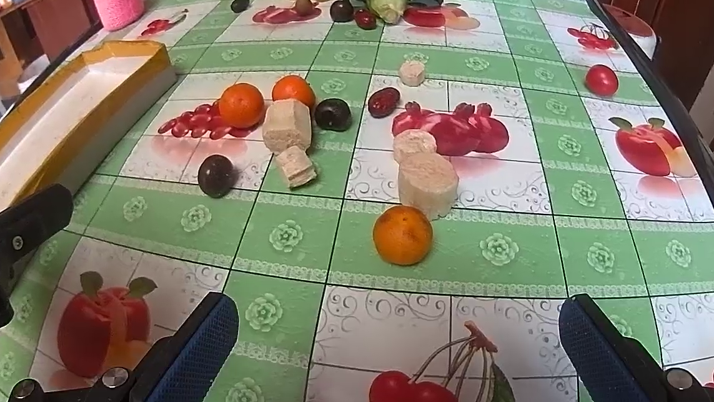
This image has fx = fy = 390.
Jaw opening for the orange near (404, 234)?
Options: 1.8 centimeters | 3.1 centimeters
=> 3.1 centimeters
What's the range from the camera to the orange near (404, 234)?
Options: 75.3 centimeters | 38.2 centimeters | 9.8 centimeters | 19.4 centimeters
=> 19.4 centimeters
